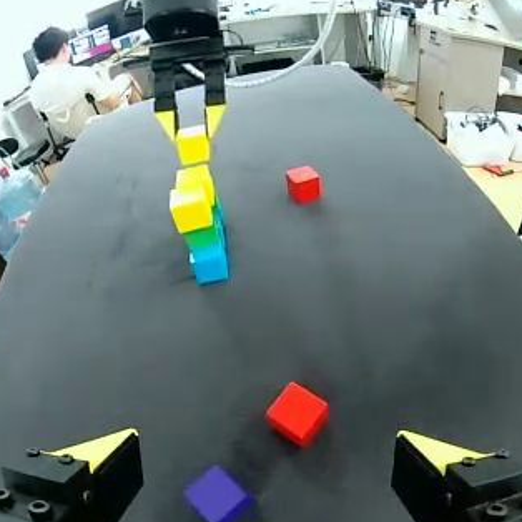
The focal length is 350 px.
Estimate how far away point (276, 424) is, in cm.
22.8
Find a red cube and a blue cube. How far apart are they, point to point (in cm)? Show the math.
Red cube: pixel (295, 416), depth: about 22.4 cm
Blue cube: pixel (206, 260), depth: about 31.9 cm
Offset in the image plane: about 13.7 cm
Depth offset = 31.9 - 22.4 = 9.5 cm
Distance = sqrt(offset in the image plane^2 + depth offset^2) = sqrt(13.7^2 + 9.5^2) = 16.7 cm
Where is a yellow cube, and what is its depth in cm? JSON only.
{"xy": [188, 205], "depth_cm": 28.1}
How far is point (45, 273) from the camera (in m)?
0.396
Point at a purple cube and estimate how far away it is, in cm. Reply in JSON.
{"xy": [218, 499], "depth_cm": 19.5}
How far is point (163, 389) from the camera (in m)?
0.279
